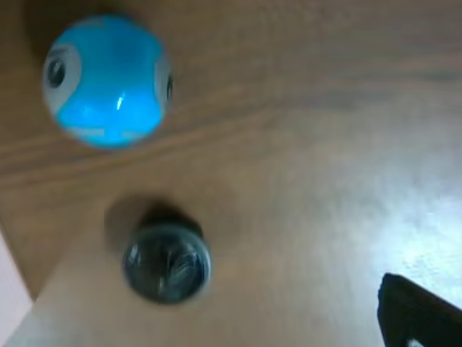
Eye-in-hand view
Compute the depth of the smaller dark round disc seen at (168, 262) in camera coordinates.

Somewhere near 8.4 inches.

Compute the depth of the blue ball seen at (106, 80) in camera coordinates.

Somewhere near 6.2 inches.

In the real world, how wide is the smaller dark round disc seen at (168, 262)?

Close to 2.0 inches.

